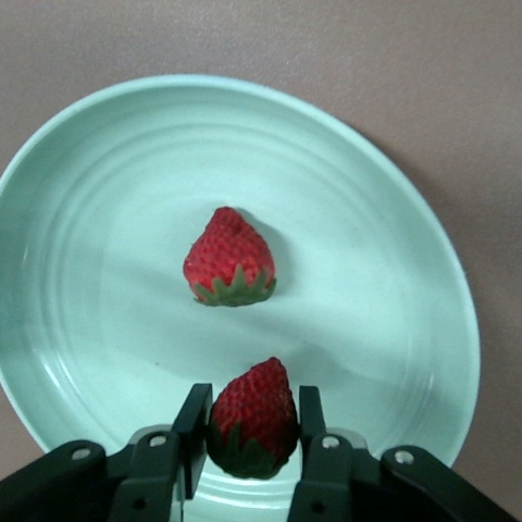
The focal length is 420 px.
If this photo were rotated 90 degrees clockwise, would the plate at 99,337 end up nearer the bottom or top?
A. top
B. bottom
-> A. top
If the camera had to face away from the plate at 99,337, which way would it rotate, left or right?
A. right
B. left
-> A. right
